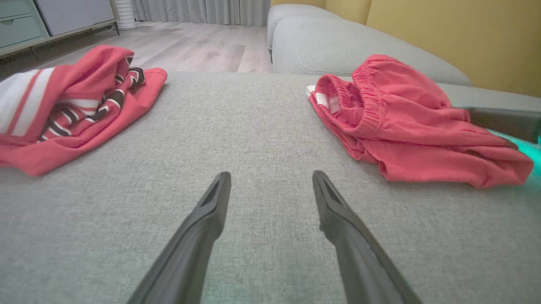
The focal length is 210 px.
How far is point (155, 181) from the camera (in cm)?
16.1
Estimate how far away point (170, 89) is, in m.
0.292
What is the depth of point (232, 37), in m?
2.389
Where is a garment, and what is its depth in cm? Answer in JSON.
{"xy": [405, 126], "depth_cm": 16.7}
